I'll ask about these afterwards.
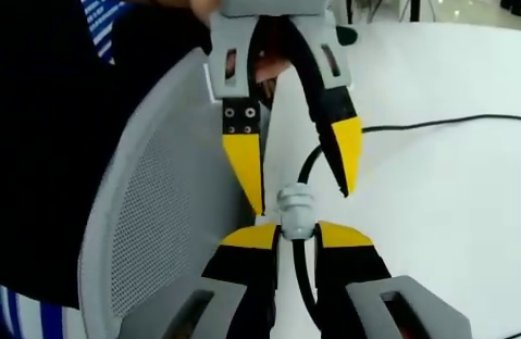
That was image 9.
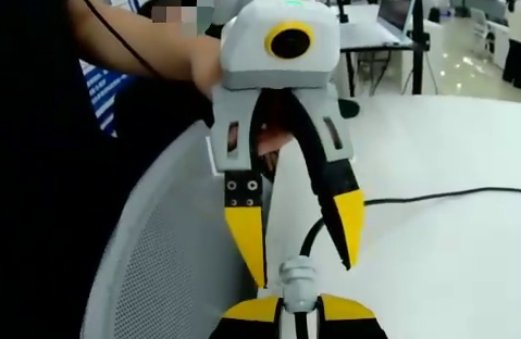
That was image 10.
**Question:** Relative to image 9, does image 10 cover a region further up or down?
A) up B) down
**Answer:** A

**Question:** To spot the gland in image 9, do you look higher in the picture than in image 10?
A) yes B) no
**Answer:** A

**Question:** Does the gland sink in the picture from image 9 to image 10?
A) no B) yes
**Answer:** B

